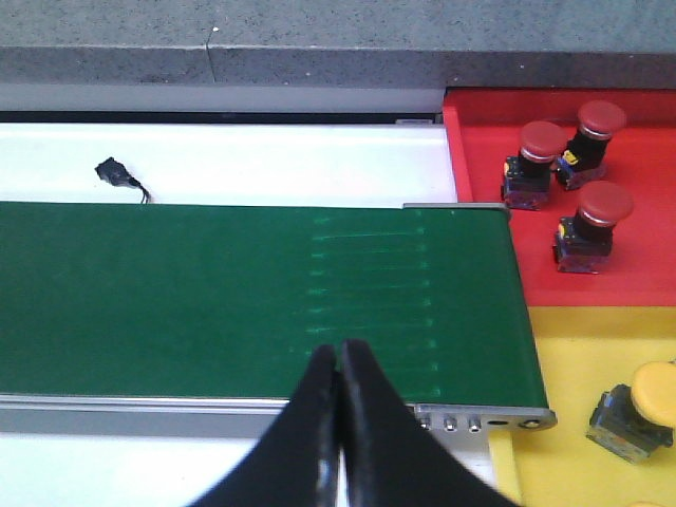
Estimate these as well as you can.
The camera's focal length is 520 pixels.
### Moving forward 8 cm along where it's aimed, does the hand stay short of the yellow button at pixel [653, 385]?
yes

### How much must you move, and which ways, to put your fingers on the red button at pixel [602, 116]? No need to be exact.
Go 22 cm right, 2 cm up and 35 cm forward.

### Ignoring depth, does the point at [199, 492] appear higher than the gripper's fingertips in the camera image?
No.

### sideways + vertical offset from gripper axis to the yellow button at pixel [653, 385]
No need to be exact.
In the tool frame, pointing the fingers straight at the yellow button at pixel [653, 385] calls for a shift of 17 cm right and 11 cm down.

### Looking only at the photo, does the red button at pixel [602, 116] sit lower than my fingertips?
No.

